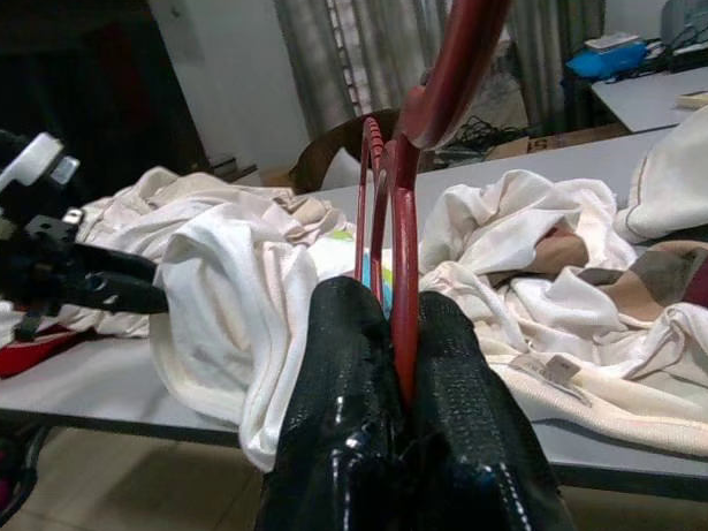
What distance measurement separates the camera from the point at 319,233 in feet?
2.085

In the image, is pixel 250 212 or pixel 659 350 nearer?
pixel 659 350

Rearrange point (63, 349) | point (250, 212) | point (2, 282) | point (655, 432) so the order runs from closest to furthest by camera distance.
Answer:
point (655, 432) → point (2, 282) → point (63, 349) → point (250, 212)

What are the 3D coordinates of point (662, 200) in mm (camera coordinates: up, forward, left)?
(56, 401, -266)

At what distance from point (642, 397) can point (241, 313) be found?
0.759ft

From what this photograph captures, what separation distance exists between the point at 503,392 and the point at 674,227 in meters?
0.392

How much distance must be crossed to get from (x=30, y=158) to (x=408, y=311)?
27.6 centimetres

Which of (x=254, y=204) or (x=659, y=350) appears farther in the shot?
(x=254, y=204)

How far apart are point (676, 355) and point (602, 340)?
1.45 inches

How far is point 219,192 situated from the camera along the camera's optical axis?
0.717m

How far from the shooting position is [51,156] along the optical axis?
26.8 cm

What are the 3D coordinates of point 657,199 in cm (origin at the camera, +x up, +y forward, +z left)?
(5.7, 40.7, -26.6)

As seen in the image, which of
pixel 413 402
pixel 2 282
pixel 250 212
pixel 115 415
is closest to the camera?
pixel 413 402

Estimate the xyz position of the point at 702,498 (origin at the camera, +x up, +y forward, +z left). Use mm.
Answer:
(-102, 204, -152)

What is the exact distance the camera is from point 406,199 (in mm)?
82

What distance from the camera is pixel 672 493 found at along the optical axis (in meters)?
0.209

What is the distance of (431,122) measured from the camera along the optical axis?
6.5cm

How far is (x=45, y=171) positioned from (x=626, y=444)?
1.121 feet

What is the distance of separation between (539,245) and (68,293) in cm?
32.1

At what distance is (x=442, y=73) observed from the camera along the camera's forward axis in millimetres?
60

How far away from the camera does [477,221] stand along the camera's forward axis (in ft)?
1.408

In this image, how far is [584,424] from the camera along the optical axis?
0.235 m

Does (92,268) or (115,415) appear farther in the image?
(115,415)
